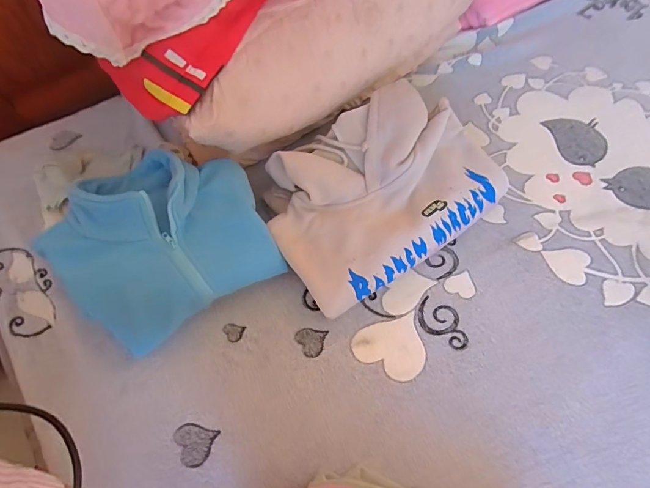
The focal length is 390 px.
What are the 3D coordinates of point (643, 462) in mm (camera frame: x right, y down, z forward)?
(388, 266, 470)

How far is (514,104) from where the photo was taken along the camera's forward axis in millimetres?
748

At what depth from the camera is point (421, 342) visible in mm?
557

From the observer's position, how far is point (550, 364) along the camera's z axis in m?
0.53

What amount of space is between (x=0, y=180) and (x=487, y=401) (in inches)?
35.04

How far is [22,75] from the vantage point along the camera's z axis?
77.6 centimetres

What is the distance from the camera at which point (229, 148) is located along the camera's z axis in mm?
605

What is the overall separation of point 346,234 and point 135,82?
0.35m

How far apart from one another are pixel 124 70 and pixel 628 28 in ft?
3.23

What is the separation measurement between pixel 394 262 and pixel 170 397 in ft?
1.19

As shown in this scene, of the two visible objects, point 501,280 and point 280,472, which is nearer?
point 280,472

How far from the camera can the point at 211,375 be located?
21.35 inches

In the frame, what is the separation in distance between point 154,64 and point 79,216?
22.2cm

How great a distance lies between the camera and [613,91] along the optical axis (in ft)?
2.45

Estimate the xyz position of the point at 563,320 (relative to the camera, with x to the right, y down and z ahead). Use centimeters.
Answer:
(34.3, 10.9, 55.6)

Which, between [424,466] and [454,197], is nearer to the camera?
[424,466]

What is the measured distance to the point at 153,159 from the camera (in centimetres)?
59.5

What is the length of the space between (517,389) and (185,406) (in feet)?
1.47

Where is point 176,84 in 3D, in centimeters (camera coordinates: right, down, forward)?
(-19.6, -21.0, 50.8)

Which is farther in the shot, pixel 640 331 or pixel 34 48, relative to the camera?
pixel 34 48

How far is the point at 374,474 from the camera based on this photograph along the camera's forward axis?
472 mm

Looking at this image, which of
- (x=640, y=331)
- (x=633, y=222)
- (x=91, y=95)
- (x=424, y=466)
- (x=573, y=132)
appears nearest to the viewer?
(x=424, y=466)

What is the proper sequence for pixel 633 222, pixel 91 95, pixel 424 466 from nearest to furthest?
1. pixel 424 466
2. pixel 633 222
3. pixel 91 95
